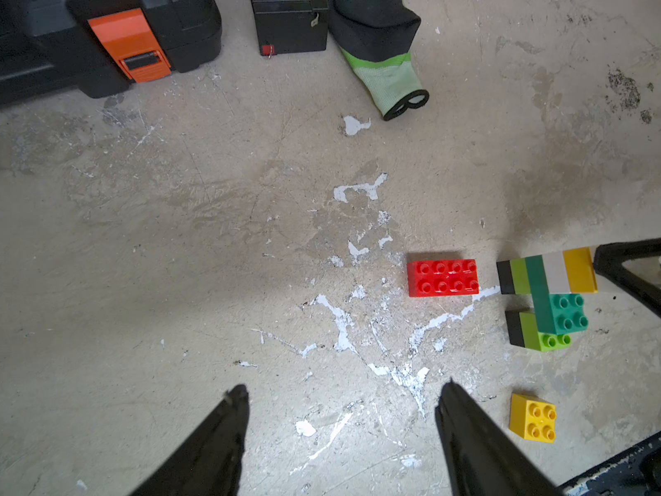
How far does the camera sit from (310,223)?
269 mm

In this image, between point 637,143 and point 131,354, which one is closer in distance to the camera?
point 131,354

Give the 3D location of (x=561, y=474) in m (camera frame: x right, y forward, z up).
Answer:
(0.227, 0.260, -0.208)

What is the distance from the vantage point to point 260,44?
273 mm

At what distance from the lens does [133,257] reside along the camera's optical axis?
9.78 inches

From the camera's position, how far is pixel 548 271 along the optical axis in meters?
0.222

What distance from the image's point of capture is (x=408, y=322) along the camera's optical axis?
26.5 cm

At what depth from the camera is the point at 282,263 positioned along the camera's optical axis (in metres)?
0.261

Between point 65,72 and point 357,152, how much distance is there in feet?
0.779

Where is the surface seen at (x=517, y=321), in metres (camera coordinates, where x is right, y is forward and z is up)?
(0.184, 0.261, -0.068)

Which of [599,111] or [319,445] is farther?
[599,111]

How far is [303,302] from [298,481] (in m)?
0.137

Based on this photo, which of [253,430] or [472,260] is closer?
[253,430]

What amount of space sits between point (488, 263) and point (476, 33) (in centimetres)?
26.9

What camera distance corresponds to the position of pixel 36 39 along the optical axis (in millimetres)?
198

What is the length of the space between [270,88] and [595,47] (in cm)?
43.9

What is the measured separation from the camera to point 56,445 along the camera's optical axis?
8.82 inches
